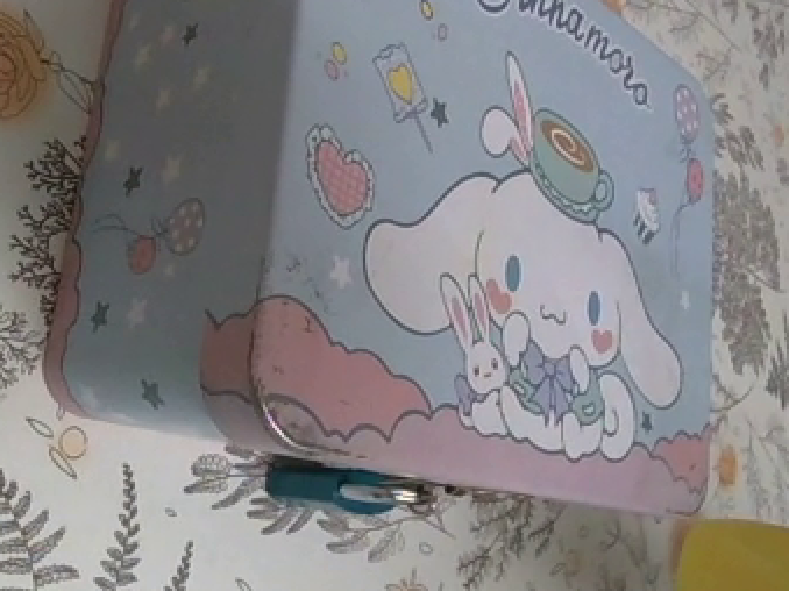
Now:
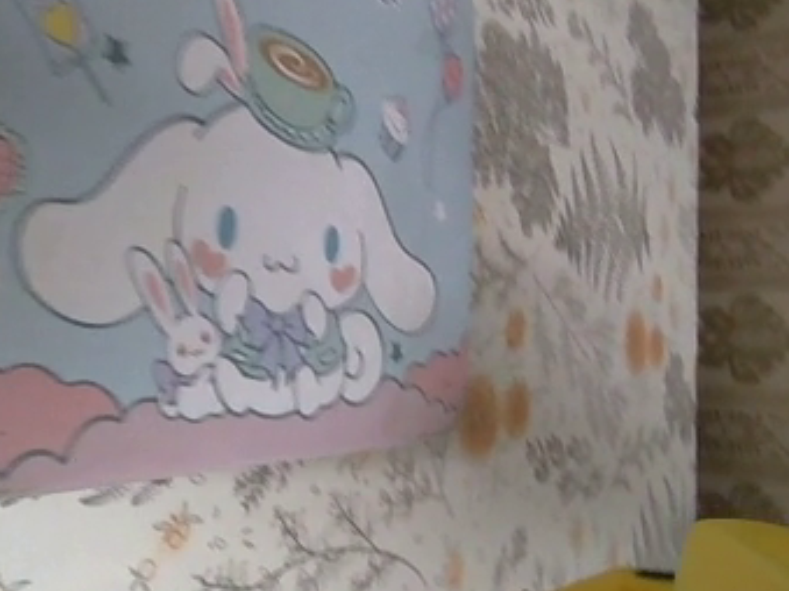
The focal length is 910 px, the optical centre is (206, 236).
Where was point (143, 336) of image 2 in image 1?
[449, 350]
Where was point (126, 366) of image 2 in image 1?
[436, 373]
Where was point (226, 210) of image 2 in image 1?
[513, 258]
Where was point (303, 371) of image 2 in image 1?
[569, 416]
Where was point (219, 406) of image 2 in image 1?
[503, 428]
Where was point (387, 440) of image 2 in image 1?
[638, 504]
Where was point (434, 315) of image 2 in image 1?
[679, 396]
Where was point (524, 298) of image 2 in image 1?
[736, 438]
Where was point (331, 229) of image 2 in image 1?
[594, 294]
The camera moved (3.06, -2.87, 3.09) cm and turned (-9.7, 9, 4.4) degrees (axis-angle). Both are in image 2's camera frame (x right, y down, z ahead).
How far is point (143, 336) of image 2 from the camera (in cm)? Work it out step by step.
Match in image 1: (449, 350)
Lens distortion: small
With the camera's turn undone = (449, 350) rotated by (9.7, -9, -4.4) degrees = (302, 181)
Parallax in x = 302 - 143 = 159 px
Pixels from centre = 302 - 206 = 96 px
Depth = (focal length * move right - pixels from centre * move ahead) / parallax = (910 * 3.06 - 96 * 3.09) / 159 = (2784.6 - 296.64) / 159 = 2487.96 / 159 = 15.6 cm
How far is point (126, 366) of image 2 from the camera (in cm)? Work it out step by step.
Match in image 1: (436, 373)
Lens distortion: small
With the camera's turn undone = (436, 373) rotated by (9.7, -9, -4.4) degrees = (291, 204)
Parallax in x = 291 - 126 = 165 px
Pixels from centre = 291 - 206 = 85 px
Depth = (focal length * move right - pixels from centre * move ahead) / parallax = (910 * 3.06 - 85 * 3.09) / 165 = (2784.6 - 262.65) / 165 = 2521.95 / 165 = 15.3 cm
